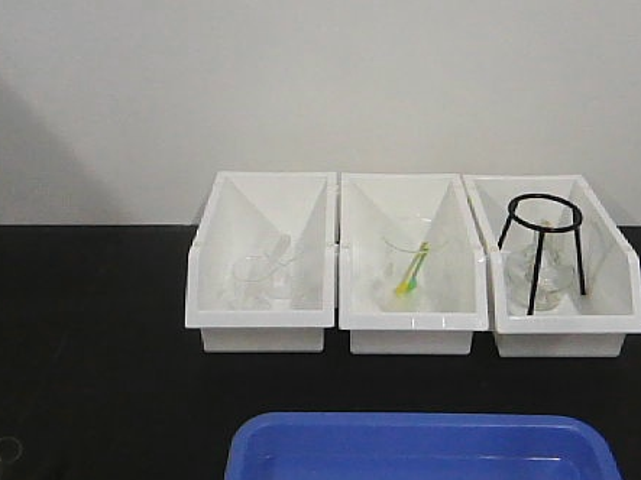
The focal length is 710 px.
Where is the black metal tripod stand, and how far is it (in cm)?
(512, 203), 90.9 cm
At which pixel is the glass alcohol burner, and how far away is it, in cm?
(521, 240), 93.9 cm
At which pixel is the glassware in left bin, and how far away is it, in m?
(275, 281), 0.879 m
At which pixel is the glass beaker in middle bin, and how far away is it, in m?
(411, 245), 0.929 m
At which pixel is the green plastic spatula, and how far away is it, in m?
(413, 285), 0.847 m
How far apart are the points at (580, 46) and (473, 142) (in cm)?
18.3
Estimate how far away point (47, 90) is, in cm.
94.4
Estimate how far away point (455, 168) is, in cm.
97.8
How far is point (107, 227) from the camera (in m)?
1.02
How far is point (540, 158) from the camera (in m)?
0.97
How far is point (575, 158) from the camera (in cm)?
97.2
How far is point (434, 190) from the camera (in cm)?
91.4
